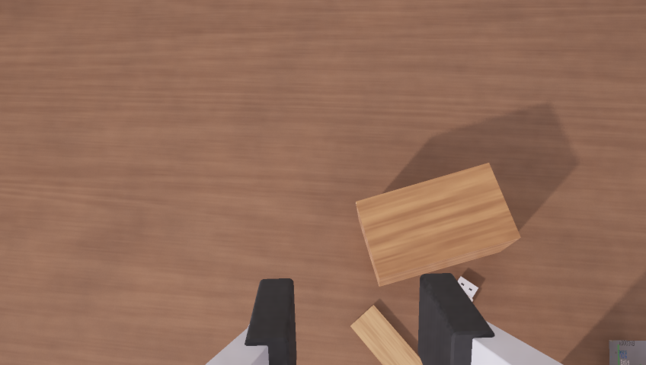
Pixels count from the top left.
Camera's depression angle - 70 degrees
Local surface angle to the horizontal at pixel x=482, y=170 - 0 degrees
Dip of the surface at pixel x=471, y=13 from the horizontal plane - 0 degrees
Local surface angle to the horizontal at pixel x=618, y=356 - 90 degrees
